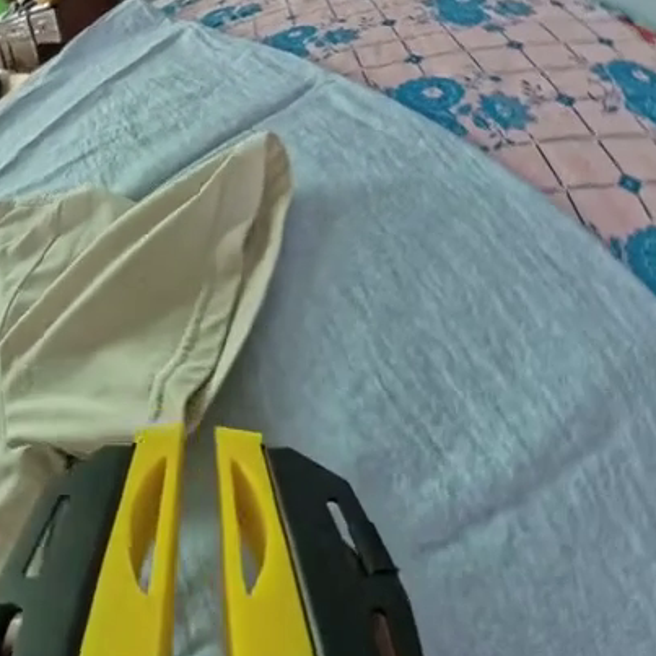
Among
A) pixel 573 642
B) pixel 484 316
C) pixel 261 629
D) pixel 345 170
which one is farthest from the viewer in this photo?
pixel 345 170

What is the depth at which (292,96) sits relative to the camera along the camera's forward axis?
1.269 ft

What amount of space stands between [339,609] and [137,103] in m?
0.57

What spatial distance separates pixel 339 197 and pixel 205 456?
186mm

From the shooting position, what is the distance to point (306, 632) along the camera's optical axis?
0.203 feet

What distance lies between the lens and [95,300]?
0.29 metres

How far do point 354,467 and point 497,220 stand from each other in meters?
0.16

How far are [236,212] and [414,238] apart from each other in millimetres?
114

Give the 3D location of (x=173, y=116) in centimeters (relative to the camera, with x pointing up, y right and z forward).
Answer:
(22.4, -14.2, 43.6)

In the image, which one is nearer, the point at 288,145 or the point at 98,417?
the point at 98,417

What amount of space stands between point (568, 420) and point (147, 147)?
1.360 feet

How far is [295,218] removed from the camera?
30.4 cm

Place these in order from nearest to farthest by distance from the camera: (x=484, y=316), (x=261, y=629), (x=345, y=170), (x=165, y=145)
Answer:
(x=261, y=629) < (x=484, y=316) < (x=345, y=170) < (x=165, y=145)

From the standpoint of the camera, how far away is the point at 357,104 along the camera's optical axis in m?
0.36

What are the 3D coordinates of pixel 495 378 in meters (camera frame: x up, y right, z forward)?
(-0.020, 0.080, 0.214)

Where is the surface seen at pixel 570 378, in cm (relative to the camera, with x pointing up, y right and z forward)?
(-1.7, 11.5, 20.5)

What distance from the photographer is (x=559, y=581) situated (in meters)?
0.16

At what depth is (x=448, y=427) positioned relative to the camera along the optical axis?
0.676 feet

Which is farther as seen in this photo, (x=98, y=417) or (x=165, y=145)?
(x=165, y=145)

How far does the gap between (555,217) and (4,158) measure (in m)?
0.70

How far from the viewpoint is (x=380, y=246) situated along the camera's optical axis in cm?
27.3

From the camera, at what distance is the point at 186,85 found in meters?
0.47

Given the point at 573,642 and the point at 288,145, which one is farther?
the point at 288,145
